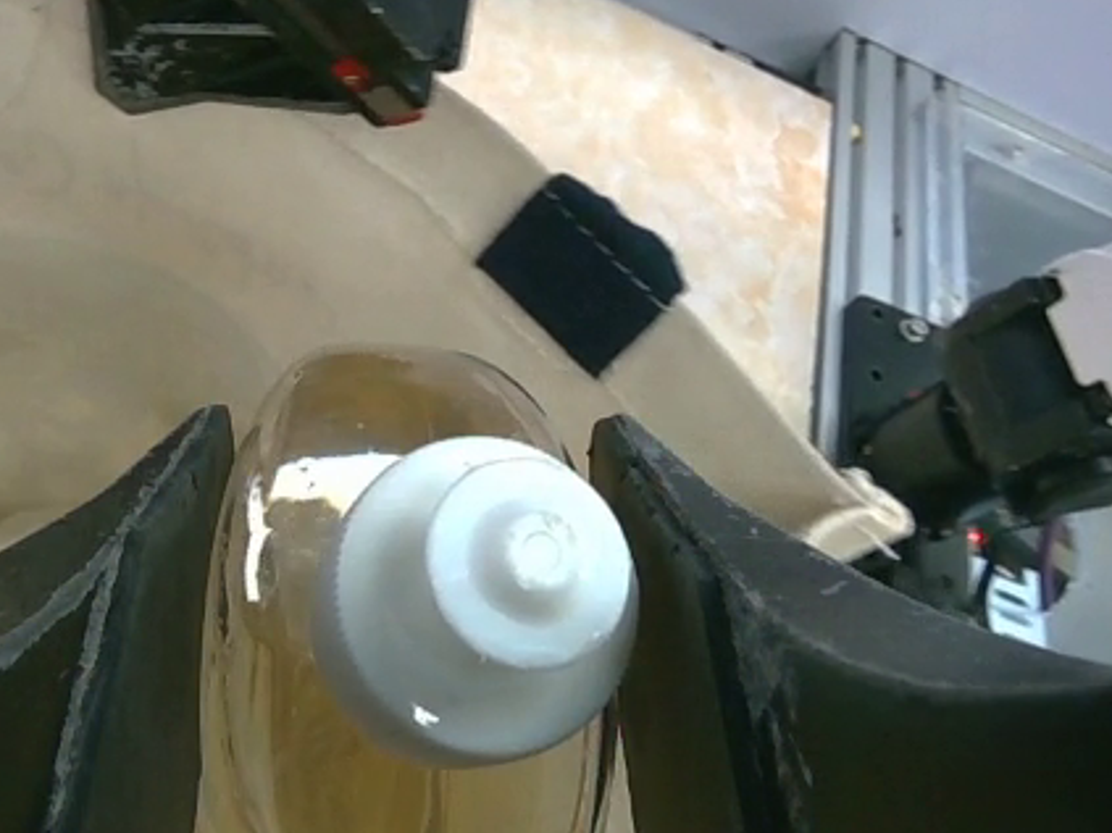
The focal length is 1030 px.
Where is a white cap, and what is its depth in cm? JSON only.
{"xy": [440, 731], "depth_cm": 9.9}
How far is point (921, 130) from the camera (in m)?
0.651
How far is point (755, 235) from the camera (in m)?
0.566
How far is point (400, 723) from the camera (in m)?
0.100
